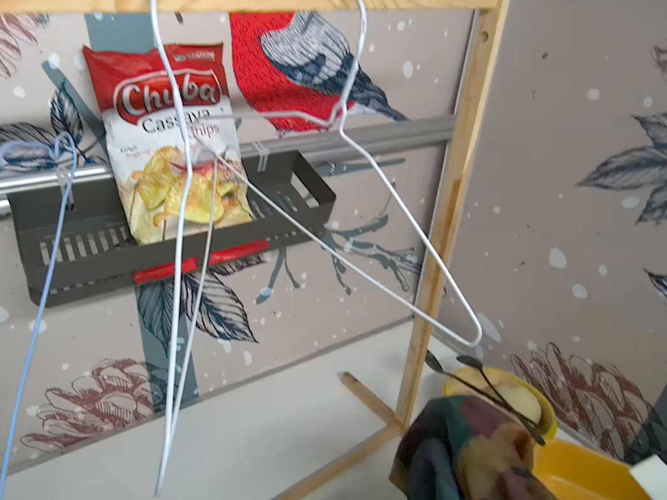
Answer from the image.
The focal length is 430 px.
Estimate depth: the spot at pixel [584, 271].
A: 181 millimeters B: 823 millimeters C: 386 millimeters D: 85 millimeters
B
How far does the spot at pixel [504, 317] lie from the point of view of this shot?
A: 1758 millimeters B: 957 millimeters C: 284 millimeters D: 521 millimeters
B
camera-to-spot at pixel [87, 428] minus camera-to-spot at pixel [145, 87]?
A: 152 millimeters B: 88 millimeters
A
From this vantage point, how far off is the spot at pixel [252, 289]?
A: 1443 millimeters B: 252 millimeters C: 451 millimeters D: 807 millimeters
D
